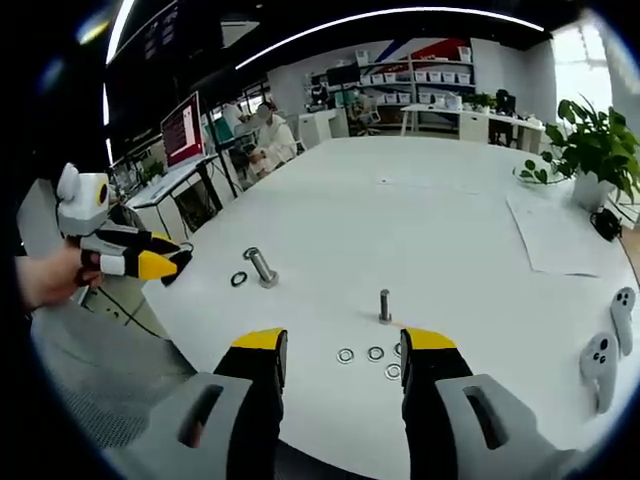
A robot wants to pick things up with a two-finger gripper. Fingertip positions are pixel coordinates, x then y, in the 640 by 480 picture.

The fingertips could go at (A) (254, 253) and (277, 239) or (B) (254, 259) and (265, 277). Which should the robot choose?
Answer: B

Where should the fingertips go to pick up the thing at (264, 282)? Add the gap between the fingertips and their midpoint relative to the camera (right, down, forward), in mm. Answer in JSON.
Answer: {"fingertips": [[248, 275], [275, 259]], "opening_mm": 50, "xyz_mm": [-115, 45, 316]}

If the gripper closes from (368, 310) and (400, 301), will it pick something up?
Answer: Yes

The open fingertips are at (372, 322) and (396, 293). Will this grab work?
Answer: Yes

